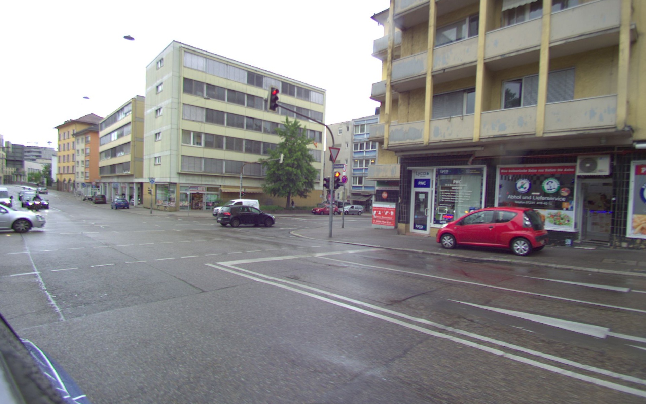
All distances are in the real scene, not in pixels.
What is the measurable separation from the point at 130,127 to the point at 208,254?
51.5 metres

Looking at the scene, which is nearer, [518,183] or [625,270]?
[625,270]

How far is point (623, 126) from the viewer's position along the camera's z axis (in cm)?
971

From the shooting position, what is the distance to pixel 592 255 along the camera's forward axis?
986cm

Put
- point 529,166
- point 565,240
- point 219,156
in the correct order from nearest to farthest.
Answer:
point 565,240 < point 529,166 < point 219,156

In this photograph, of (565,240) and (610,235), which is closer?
(565,240)

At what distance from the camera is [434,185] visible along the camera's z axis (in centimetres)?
1561

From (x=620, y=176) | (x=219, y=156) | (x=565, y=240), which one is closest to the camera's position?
(x=620, y=176)

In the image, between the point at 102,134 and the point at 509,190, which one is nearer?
the point at 509,190

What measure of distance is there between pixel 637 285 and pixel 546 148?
5077mm

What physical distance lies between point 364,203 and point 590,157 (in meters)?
44.1

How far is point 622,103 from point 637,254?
429 centimetres

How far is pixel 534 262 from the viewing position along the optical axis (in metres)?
9.47

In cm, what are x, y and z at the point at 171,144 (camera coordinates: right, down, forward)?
(-1718, -636, 3936)

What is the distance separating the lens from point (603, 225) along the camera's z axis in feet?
44.8

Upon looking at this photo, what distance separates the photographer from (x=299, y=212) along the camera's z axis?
4517 centimetres

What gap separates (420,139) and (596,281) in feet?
29.7

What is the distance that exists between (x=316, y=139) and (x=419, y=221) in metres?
38.7

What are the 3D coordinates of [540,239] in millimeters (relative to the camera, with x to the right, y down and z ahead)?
(6613, 1102, 9975)

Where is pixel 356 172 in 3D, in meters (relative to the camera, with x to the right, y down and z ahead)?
(6.41, -4.59, 56.18)

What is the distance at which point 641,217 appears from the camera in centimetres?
1064

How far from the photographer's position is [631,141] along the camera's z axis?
1051 cm

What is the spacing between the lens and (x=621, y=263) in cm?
876
